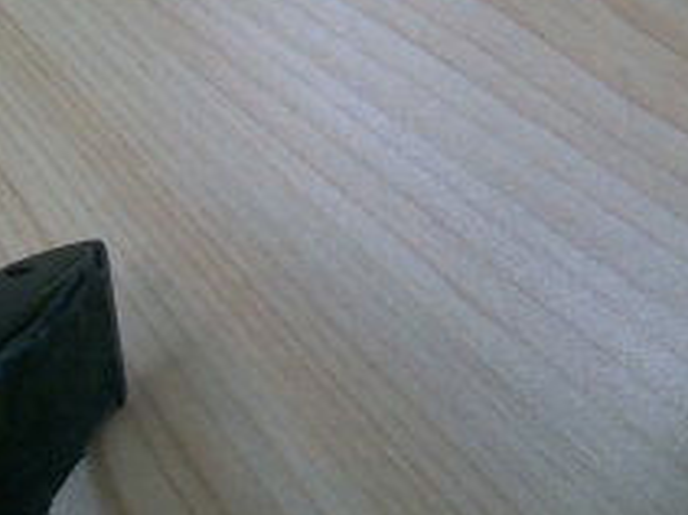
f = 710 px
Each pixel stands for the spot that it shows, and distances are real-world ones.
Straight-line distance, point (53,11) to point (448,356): 9.2 centimeters.
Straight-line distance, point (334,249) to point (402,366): 2.0 centimeters.
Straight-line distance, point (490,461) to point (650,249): 3.9 centimeters.
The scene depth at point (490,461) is 9.1 centimeters.
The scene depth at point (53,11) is 12.7 centimeters.
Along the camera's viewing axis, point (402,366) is 9.7 centimeters out.
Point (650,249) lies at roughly 10.1 centimeters from the camera.
